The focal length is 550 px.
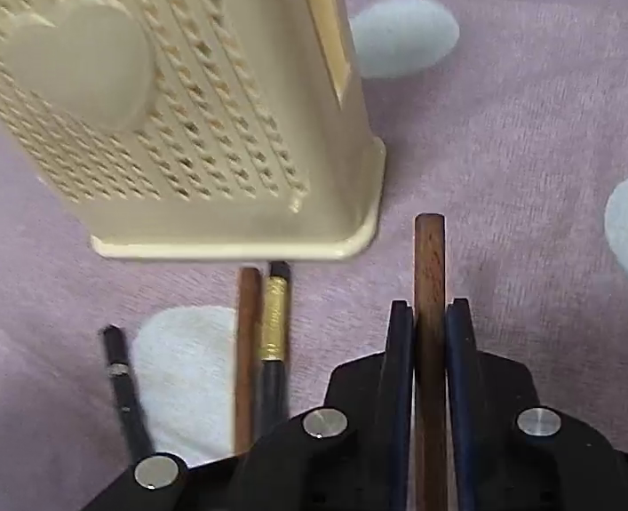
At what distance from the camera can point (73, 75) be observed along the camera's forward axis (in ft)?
0.478

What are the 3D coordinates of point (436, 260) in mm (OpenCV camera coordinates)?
(30, 1, 131)

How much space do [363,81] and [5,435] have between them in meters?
0.232

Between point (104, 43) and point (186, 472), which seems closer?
point (186, 472)

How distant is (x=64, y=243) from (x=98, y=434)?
0.340 ft

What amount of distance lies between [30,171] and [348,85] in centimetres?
22.4

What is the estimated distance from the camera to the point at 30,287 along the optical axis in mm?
242

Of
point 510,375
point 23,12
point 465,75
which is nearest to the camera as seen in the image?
point 510,375

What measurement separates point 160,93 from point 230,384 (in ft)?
0.316

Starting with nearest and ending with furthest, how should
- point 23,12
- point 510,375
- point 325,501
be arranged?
point 325,501 → point 510,375 → point 23,12

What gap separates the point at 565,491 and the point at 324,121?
122 millimetres

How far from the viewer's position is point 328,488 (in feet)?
0.239

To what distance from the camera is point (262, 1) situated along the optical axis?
11.7 cm

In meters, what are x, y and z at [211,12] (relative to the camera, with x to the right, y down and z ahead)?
(-0.026, -0.056, 0.120)

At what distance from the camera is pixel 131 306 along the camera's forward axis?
216mm

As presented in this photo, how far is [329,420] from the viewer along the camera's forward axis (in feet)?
0.270

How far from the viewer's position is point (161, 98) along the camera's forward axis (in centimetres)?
14.9

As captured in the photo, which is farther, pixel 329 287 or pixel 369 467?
pixel 329 287

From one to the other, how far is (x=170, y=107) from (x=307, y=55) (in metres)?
0.044

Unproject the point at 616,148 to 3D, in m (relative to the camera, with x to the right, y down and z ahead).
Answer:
(0.117, -0.040, 0.187)

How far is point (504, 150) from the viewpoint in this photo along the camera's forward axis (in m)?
0.204

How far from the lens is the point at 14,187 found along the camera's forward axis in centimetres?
29.6

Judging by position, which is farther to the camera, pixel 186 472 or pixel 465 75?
pixel 465 75
